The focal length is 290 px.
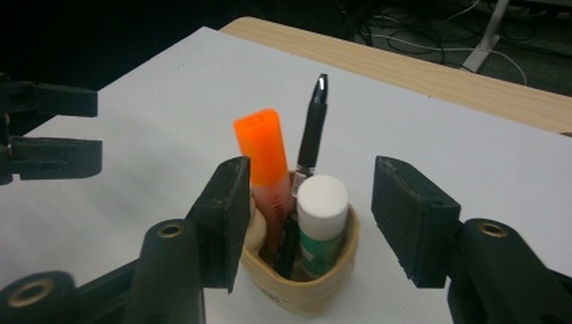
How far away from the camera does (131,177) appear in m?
0.310

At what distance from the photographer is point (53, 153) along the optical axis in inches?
6.48

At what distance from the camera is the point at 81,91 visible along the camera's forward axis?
0.248 meters

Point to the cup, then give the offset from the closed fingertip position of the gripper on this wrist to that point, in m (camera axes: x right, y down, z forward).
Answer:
(304, 286), offset (0.001, 0.056, 0.034)

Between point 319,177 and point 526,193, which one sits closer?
point 319,177

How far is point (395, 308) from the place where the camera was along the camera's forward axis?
0.202 m

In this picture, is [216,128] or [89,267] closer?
[89,267]

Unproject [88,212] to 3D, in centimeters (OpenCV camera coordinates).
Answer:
(-19.3, 5.0, 28.6)

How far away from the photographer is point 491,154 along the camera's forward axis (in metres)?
0.272

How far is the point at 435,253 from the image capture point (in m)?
0.072

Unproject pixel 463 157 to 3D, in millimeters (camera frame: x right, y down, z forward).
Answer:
(167, -4, 274)

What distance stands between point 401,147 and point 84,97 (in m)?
0.294

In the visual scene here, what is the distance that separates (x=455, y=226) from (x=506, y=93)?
372 millimetres

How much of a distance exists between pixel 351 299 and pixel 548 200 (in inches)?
7.14

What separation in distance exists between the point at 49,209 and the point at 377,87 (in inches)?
15.05

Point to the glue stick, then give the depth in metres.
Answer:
(321,223), 0.141 metres

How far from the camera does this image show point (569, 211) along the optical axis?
22.9 cm

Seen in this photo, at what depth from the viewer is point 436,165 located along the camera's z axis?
27.3 centimetres

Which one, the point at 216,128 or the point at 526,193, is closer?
the point at 526,193
